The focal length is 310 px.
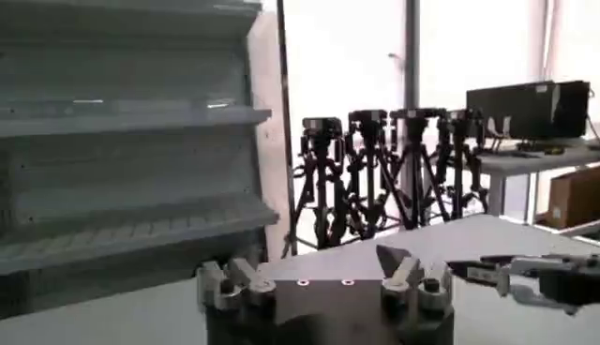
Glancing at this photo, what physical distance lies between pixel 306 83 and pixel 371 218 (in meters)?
0.812

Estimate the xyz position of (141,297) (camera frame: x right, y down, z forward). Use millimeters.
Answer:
(-260, 197, 499)

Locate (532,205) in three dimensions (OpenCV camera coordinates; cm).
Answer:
(190.0, 24.0, 251.1)

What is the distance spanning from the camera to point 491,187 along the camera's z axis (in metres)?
1.558

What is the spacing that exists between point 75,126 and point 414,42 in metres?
1.839

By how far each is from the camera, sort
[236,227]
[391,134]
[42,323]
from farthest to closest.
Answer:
[391,134]
[236,227]
[42,323]

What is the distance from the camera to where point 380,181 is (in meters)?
1.579

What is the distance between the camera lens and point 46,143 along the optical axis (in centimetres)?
111.7

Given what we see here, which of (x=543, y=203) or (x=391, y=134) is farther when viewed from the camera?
(x=543, y=203)

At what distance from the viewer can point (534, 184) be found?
8.144 feet

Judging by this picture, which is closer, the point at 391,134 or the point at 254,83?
the point at 254,83

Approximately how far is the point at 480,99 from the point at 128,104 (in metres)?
2.028

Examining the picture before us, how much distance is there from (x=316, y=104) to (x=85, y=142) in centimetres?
110.6

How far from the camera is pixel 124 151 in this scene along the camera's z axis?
47.75 inches

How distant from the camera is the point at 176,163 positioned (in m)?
1.291

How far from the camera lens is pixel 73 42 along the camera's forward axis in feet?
3.736

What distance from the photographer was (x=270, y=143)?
1445 millimetres

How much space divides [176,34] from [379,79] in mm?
1192

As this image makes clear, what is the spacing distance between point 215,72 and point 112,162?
1.831 ft

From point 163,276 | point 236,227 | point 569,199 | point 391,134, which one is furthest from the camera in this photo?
point 569,199

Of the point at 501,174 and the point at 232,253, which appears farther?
the point at 501,174

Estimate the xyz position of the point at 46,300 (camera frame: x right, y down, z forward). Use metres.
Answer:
(-0.954, 0.465, 1.151)

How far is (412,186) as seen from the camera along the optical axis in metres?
1.547
